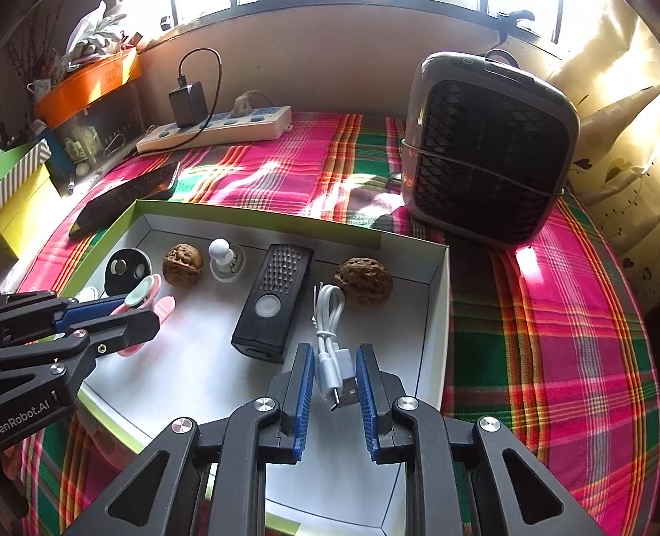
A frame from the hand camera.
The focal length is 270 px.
<question>Compute the depth of point (142, 195) in camera coordinates.</question>
<answer>23.5 cm</answer>
<question>Give an estimate of the distance between point (145, 290) and point (433, 383).</question>
<answer>15.1 cm</answer>
<question>How far away does point (145, 290) sit from the point where this was shot?</question>
<answer>12.3 cm</answer>
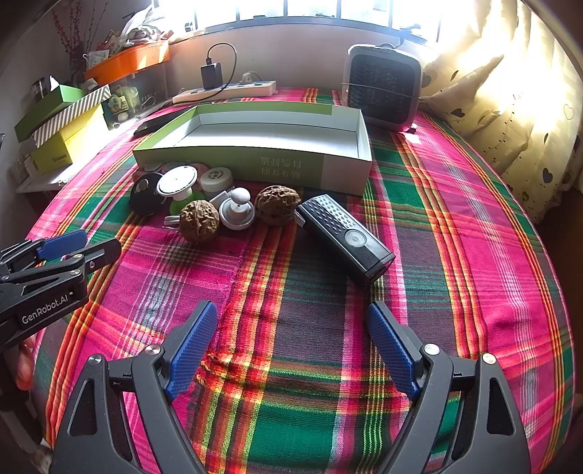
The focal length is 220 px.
<question>Compute the depth of point (151, 254) in camera coordinates.</question>
<answer>14.5 cm</answer>
<question>Give an estimate of the distance between point (230, 106) and point (152, 266).</question>
<answer>25.5 cm</answer>
<question>How far away does point (152, 266) sit from the point where this was shot?</question>
<answer>13.8 cm</answer>
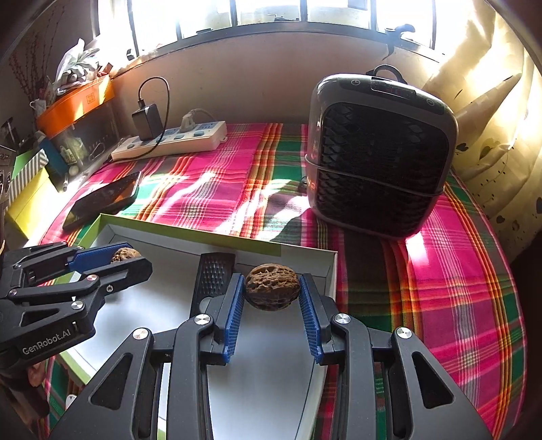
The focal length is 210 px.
<question>Compute the depth of point (328, 353) in camera coordinates.</question>
<answer>6.6 cm</answer>
<question>Give an estimate of the distance between point (159, 86) and point (290, 277).</question>
<answer>53.9 cm</answer>
<question>How far away does point (181, 161) sit from the point where this was shot?</question>
<answer>29.9 cm</answer>
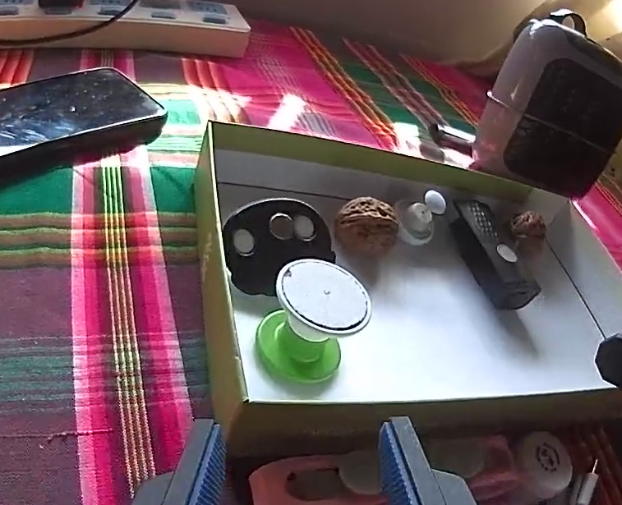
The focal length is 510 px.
<question>Compute the depth of point (241, 195) in camera coordinates.</question>
<answer>24.7 cm</answer>
<question>Give an estimate of the distance between point (125, 314) and point (261, 98).</question>
<answer>21.2 cm</answer>
<question>How far away does point (134, 205) sit from the point where this was shot?</question>
<answer>22.2 cm</answer>
